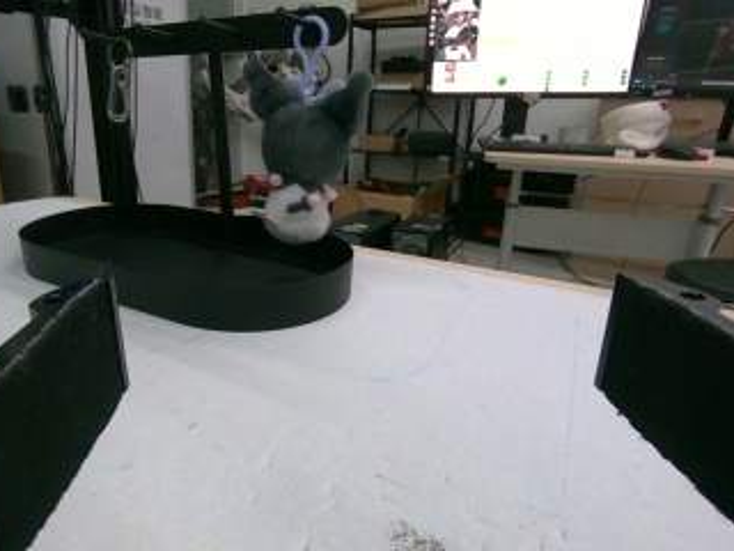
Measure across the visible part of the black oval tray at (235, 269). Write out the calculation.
Actual span: about 25.0 cm
Edges: (22, 244), (349, 289)
Span in pixels = sqrt((349 - 22)^2 + (289 - 244)^2) = 330 px
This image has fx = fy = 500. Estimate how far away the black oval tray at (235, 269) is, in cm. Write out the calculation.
Distance = focal length * actual span / span in pixels = 500 * 25.0 / 330 = 37.9 cm
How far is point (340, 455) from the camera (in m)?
0.204
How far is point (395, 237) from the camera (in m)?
1.793
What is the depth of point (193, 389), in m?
0.248
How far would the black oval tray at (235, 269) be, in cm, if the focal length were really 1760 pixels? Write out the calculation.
Distance = focal length * actual span / span in pixels = 1760 * 25.0 / 330 = 133.3 cm
